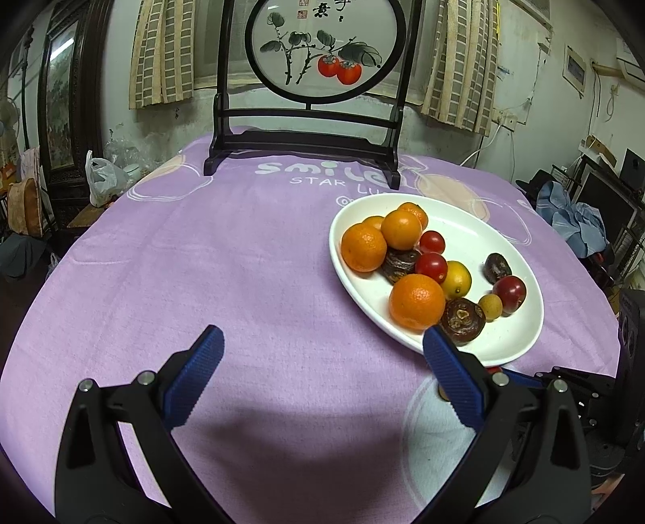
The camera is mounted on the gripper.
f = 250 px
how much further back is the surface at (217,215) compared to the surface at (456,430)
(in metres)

My estimate is 0.159m.

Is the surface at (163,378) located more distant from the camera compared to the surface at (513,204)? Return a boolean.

false

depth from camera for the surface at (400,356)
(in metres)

0.177m from the camera.

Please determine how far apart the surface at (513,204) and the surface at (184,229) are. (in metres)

That's roughly 0.640m.

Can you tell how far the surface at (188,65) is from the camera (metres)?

Looks like 0.681m.

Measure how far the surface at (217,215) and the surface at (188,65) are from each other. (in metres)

About 0.937m.

